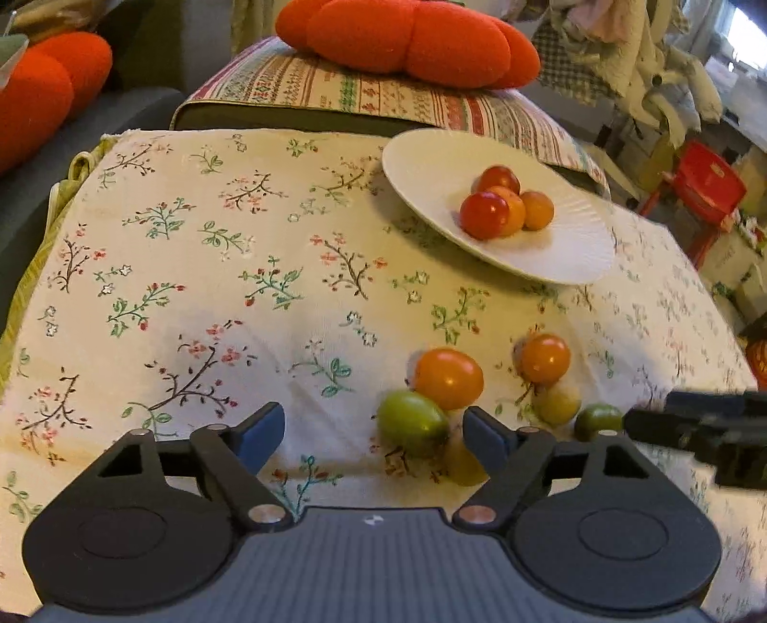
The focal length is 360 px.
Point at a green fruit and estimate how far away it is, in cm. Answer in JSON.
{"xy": [411, 422], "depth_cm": 15.7}
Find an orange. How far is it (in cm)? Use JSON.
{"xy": [539, 208], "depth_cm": 27.1}
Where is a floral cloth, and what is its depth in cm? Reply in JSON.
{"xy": [219, 273], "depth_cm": 20.9}
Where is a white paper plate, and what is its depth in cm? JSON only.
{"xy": [432, 167], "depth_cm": 29.3}
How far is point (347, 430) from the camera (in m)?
0.167
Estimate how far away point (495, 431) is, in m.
0.114
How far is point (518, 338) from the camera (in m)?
0.222
